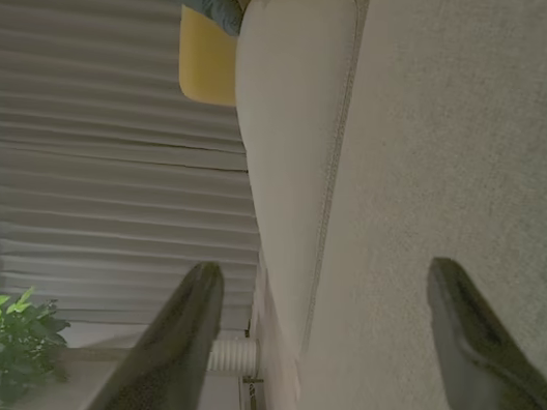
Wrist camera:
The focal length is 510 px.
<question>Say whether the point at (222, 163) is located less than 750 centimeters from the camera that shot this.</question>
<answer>Yes</answer>
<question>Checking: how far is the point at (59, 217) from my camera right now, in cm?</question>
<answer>About 406.0 centimeters from the camera.</answer>
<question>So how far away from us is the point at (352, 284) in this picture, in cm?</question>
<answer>About 32.4 centimeters from the camera.</answer>
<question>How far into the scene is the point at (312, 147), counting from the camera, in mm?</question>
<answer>About 663 millimeters from the camera.</answer>
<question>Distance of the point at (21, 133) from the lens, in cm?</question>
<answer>The depth is 381.1 centimeters.</answer>
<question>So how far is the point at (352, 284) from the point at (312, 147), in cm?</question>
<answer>I'd say 36.1 centimeters.</answer>
